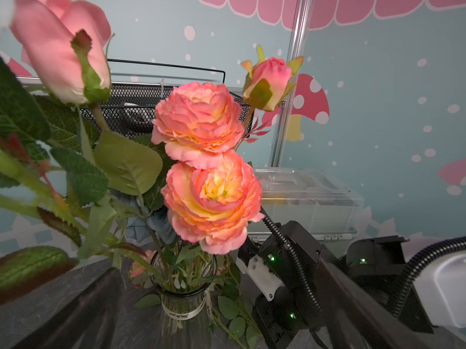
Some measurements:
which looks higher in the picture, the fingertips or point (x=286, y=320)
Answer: the fingertips
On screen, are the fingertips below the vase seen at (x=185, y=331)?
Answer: no
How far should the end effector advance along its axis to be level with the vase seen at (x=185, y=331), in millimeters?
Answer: 92 mm
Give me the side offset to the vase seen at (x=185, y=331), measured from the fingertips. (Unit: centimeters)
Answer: 5 cm left
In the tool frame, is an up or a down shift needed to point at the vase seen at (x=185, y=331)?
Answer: down
